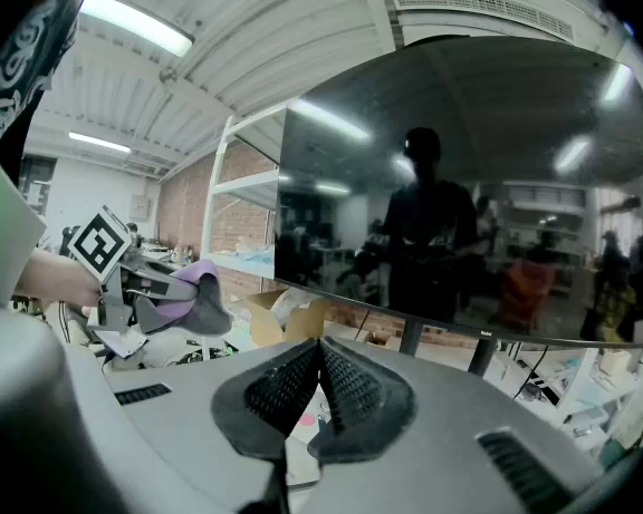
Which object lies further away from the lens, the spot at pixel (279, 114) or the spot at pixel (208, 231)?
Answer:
the spot at pixel (208, 231)
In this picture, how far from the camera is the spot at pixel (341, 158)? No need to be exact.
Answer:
40 cm
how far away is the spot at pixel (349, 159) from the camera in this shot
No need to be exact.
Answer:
38 cm
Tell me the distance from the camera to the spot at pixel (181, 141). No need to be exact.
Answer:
200 cm
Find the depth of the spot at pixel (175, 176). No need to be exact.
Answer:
254 cm
